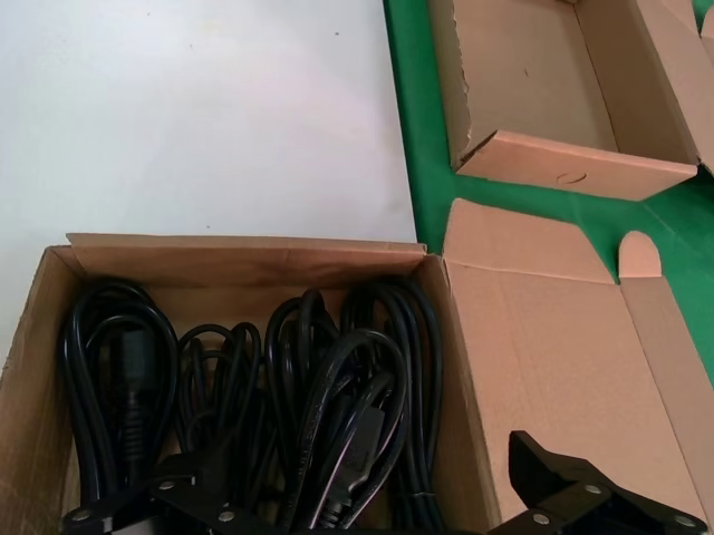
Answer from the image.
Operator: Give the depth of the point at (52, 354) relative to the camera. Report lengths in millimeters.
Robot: I'd say 191 mm.
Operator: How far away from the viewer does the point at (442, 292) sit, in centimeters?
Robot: It's roughly 23.6 cm from the lens.
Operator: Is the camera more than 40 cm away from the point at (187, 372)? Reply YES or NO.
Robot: NO
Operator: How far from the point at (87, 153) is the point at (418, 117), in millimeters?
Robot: It comes to 230 mm.
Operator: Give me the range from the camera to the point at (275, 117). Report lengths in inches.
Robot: It's 12.2 in away.
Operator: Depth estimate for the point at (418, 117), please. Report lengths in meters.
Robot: It's roughly 0.340 m from the lens.
